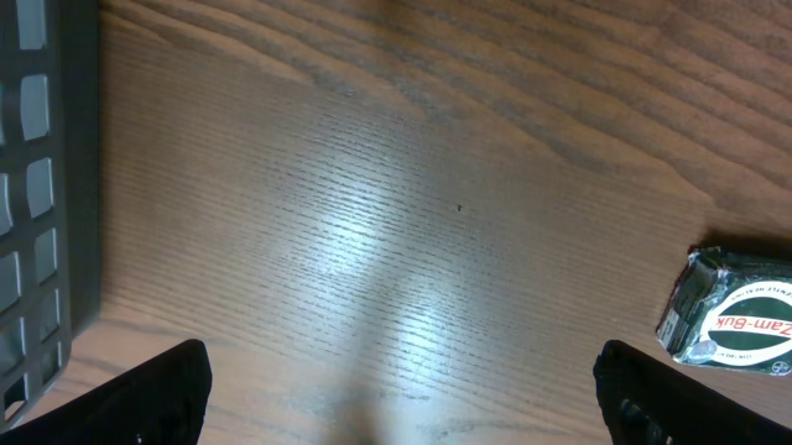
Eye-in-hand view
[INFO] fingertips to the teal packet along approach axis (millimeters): 99
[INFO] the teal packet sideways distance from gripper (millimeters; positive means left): -178
